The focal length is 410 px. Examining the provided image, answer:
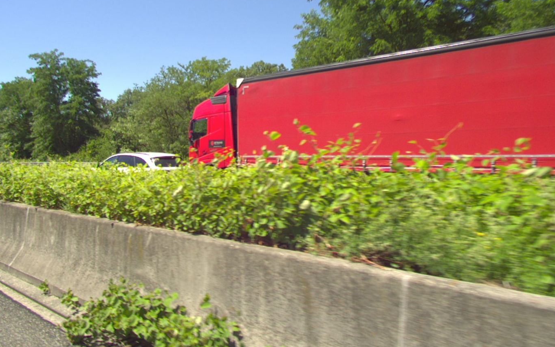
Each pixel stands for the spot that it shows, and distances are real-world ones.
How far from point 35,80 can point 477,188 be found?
202 feet

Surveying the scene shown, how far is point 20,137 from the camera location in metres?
61.9

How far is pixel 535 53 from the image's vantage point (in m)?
9.27

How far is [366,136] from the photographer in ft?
10.9

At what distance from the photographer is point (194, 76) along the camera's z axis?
4540 centimetres

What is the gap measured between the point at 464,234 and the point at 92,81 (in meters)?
63.0

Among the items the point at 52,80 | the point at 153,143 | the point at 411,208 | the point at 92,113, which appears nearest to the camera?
the point at 411,208

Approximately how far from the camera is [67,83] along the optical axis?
56.8m

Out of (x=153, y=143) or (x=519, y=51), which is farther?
(x=153, y=143)

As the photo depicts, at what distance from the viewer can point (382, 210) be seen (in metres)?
2.68

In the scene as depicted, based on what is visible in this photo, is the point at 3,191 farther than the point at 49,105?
No

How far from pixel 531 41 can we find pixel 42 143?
6243 centimetres

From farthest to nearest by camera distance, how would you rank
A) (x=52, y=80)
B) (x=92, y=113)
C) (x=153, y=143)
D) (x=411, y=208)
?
1. (x=92, y=113)
2. (x=52, y=80)
3. (x=153, y=143)
4. (x=411, y=208)

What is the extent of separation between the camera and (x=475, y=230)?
7.80 ft

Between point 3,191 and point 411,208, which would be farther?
point 3,191

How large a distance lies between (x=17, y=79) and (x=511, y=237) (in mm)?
75756

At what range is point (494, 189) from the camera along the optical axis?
3.23 meters

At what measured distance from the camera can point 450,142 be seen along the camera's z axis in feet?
11.4

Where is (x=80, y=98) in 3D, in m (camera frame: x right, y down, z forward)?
(-27.11, -9.98, 53.31)

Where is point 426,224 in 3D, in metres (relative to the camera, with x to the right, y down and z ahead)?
(0.88, 0.29, 2.53)

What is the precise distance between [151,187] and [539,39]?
8830 millimetres

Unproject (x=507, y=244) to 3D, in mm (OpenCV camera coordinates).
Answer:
(1186, 350, 2250)

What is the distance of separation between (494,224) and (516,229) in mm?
185
